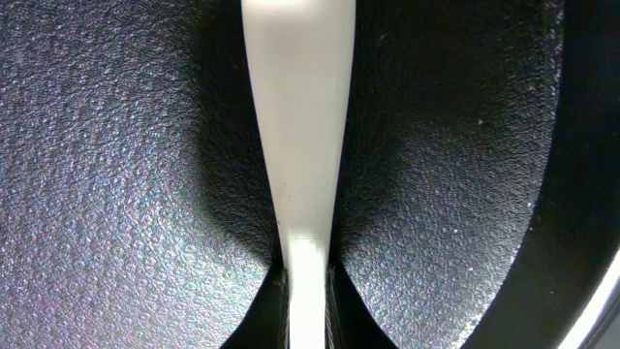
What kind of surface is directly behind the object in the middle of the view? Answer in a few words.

a dark, textured surface

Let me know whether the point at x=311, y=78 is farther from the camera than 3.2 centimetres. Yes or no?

yes

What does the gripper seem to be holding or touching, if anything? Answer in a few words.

a long white handle-like object

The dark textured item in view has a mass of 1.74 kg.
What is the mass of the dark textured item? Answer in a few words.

1.74 kg

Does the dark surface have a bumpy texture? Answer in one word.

Yes

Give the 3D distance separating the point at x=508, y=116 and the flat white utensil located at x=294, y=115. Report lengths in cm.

4.9 centimetres

